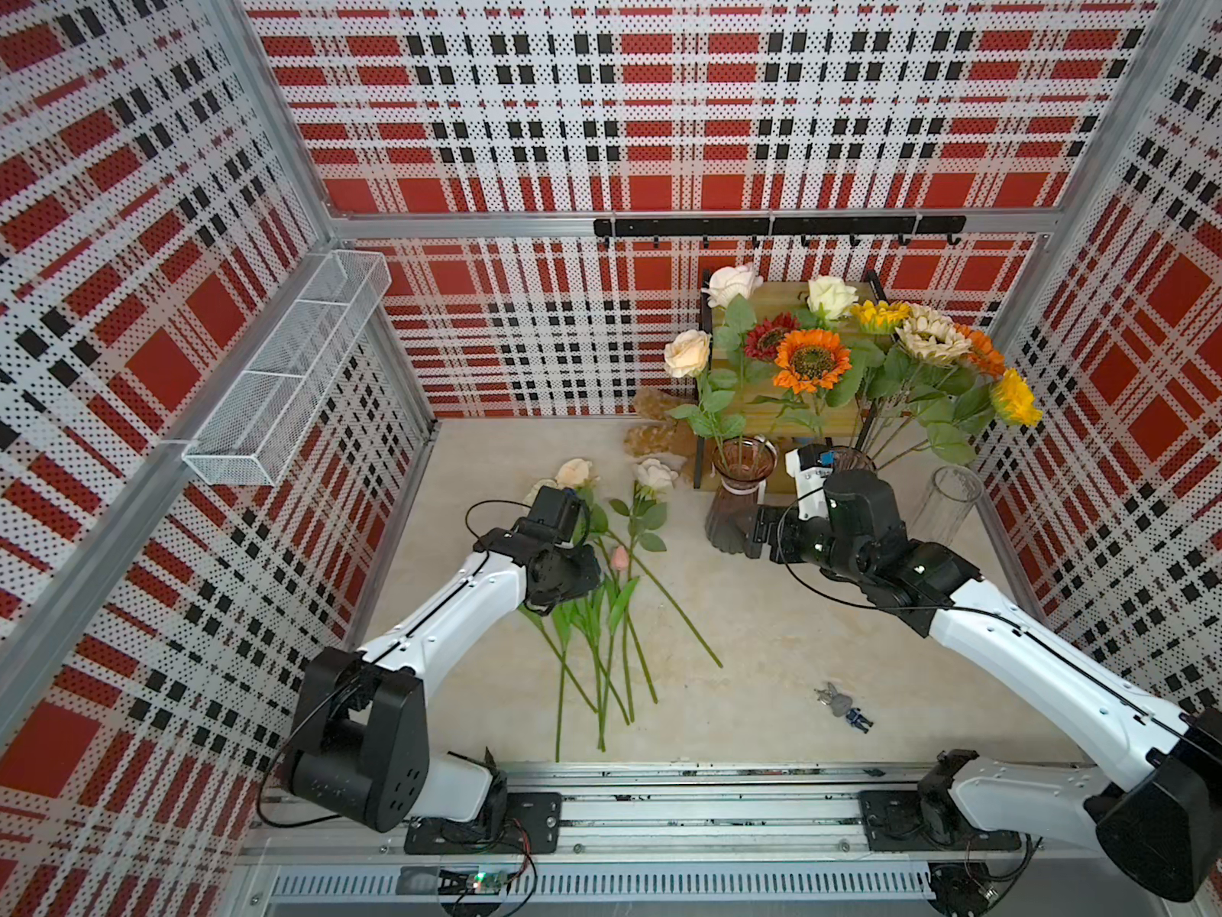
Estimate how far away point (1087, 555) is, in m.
0.900
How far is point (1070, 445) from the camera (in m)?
0.932
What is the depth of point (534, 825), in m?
0.744
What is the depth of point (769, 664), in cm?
89.7
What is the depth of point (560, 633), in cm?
92.3
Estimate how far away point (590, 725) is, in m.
0.839
